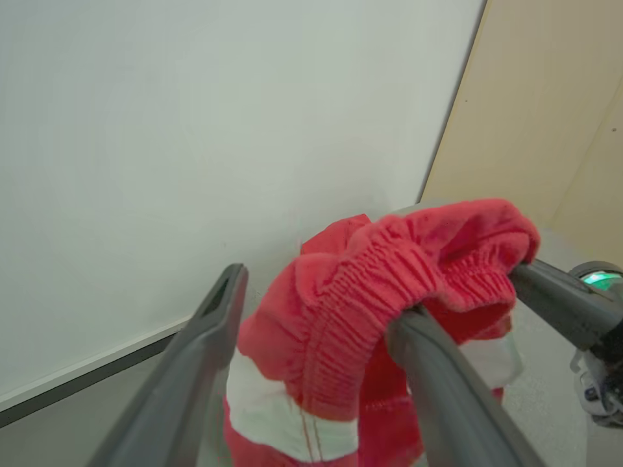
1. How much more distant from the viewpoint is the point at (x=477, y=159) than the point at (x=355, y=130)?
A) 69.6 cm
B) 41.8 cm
B) 41.8 cm
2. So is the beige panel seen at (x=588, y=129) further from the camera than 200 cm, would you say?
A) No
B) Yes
A) No
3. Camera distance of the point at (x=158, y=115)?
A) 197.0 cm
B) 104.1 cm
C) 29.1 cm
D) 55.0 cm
D) 55.0 cm
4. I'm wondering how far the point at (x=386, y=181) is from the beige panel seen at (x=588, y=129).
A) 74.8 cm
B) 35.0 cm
A) 74.8 cm
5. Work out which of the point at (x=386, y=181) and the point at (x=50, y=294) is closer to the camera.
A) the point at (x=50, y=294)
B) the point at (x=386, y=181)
A) the point at (x=50, y=294)
